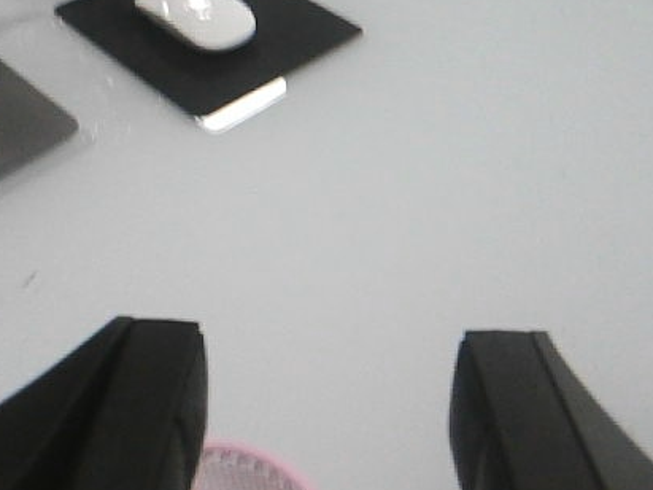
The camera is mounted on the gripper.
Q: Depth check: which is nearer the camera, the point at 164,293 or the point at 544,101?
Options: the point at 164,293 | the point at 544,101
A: the point at 164,293
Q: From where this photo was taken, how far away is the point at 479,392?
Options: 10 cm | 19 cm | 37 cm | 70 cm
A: 10 cm
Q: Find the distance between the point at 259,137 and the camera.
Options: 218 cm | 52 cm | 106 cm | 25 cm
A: 52 cm
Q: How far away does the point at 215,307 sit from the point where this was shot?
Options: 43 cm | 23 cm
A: 43 cm
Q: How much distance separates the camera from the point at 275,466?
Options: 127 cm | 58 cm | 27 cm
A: 27 cm
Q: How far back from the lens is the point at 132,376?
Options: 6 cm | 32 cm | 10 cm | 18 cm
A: 10 cm
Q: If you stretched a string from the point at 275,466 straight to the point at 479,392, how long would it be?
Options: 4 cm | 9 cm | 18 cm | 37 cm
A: 18 cm
